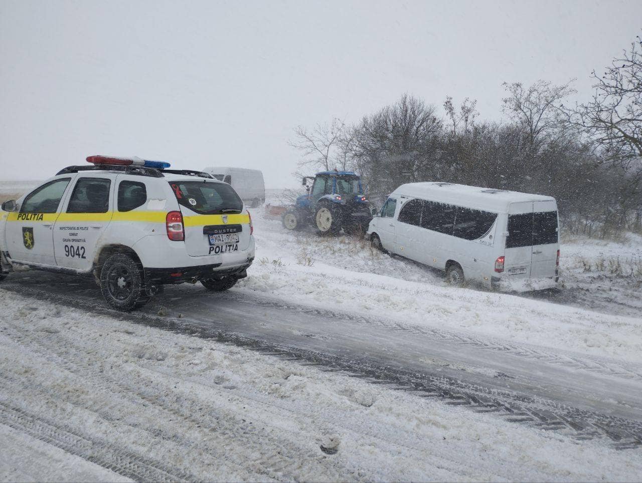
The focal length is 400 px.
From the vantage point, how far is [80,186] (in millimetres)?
5703

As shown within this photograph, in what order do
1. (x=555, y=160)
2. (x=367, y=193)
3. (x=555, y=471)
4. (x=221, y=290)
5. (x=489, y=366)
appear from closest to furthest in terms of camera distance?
(x=555, y=471) < (x=489, y=366) < (x=221, y=290) < (x=555, y=160) < (x=367, y=193)

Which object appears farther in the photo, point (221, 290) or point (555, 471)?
point (221, 290)

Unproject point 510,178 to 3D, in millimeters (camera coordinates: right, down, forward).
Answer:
(8987, -3003, 18875)

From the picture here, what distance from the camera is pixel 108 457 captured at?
246 cm

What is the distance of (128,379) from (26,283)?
444cm

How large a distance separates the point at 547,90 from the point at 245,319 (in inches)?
1120

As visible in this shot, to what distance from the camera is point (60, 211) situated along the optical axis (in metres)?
5.75

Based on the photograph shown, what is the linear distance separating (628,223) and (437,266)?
17141mm

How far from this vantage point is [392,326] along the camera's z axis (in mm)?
5199

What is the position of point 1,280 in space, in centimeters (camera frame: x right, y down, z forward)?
(-529, 64, 661)

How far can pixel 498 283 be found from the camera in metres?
8.64

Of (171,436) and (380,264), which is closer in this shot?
(171,436)

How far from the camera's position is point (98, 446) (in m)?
2.57

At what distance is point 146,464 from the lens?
2.42 meters

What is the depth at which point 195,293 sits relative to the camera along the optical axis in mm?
6383

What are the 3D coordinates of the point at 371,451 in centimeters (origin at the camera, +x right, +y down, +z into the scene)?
(33, 136, 258)

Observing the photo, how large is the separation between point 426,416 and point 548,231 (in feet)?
24.9

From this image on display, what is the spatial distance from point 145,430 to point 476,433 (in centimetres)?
232

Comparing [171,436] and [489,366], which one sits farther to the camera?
[489,366]

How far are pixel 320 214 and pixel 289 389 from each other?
11992mm

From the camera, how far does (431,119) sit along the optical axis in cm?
2292

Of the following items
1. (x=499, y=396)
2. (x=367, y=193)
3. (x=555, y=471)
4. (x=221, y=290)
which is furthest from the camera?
(x=367, y=193)
